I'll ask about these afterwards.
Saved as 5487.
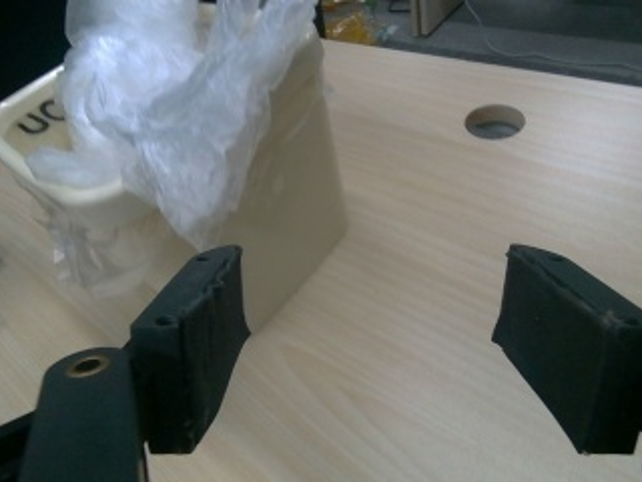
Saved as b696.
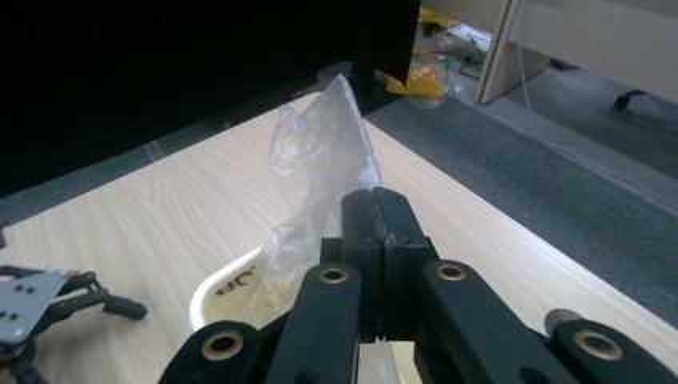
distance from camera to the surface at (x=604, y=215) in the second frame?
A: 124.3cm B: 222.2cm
A

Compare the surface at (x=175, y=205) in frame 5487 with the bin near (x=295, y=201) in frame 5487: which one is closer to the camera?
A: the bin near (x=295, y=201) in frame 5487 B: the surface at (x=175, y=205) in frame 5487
B

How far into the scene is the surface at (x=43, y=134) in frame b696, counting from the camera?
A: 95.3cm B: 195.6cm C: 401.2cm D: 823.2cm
A

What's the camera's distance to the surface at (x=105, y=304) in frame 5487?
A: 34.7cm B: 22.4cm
A

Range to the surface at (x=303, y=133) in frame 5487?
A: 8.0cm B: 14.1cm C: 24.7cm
C

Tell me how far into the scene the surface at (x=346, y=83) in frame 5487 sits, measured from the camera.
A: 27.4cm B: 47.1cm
B

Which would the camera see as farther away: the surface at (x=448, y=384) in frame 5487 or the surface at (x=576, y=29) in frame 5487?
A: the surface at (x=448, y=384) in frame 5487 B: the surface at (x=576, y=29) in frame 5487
B

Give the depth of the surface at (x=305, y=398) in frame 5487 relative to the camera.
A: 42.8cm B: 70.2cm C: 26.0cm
C

